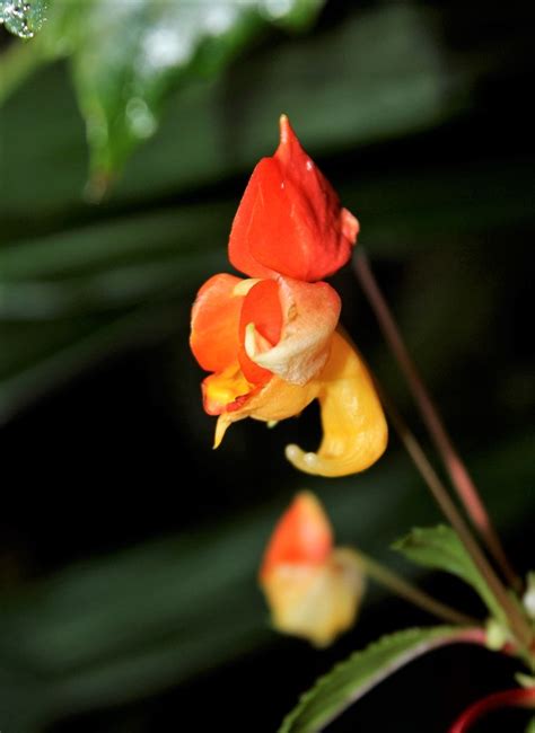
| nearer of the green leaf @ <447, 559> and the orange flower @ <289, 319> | orange flower |
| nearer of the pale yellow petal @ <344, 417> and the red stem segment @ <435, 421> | pale yellow petal |
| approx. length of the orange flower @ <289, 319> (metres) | 0.028 |
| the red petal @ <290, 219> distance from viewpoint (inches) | 4.9 |
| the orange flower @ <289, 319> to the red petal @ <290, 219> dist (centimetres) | 0.8 |
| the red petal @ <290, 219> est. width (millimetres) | 9 |
